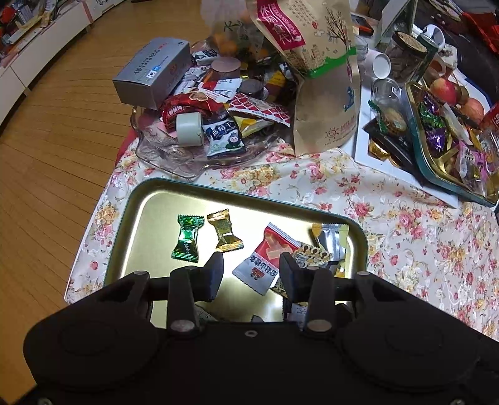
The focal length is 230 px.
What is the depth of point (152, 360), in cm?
4.4
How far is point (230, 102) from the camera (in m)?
0.30
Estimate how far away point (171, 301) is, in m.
0.07
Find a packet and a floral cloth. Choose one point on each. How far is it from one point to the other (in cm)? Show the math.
Packet: pixel (259, 270), depth ≈ 25.8 cm
Floral cloth: pixel (435, 250), depth ≈ 27.4 cm
Difference in the image plane ≈ 28.0 cm
Depth difference = 27.4 - 25.8 = 1.6 cm
Total distance = sqrt(difference in the image plane^2 + depth difference^2) = sqrt(28.0^2 + 1.6^2) = 28.0 cm
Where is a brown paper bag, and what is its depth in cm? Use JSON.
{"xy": [312, 34], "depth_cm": 20.3}
